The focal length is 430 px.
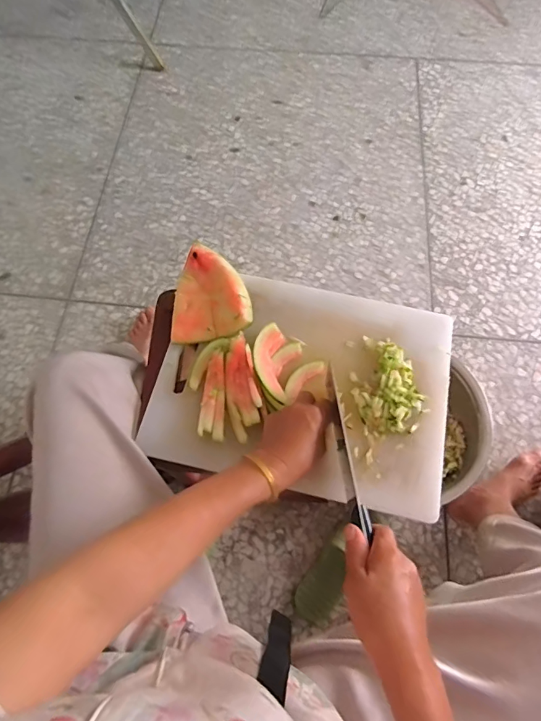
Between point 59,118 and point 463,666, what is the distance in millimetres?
1705

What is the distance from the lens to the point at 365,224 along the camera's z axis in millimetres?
1221

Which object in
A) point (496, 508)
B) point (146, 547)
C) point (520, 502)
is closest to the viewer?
point (146, 547)

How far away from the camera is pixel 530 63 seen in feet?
4.941

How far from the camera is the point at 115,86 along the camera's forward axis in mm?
1466

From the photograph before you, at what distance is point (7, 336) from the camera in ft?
3.590

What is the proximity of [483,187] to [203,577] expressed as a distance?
1280mm

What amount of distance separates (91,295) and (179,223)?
313 mm

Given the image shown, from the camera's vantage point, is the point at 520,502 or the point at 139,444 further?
the point at 520,502

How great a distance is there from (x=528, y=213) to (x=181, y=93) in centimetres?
116.1

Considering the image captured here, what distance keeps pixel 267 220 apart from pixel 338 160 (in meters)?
0.318

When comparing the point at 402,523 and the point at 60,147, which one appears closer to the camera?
the point at 402,523

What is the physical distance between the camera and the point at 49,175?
1.287 meters

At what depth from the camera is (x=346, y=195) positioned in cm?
126.7

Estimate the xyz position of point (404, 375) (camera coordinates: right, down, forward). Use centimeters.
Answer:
(18.0, 2.0, 57.8)

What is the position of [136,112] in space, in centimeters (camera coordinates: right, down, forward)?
(-44.2, -81.7, 141.8)

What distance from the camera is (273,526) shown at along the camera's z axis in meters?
0.897

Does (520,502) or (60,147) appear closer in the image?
(520,502)

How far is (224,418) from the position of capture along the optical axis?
0.574m

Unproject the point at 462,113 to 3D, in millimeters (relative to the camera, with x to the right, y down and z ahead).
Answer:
(624, -801, 1400)

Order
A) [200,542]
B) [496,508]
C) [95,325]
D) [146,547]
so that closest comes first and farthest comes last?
[146,547] → [200,542] → [496,508] → [95,325]

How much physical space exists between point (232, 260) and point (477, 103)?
3.296 feet

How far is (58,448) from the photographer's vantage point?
1.690ft
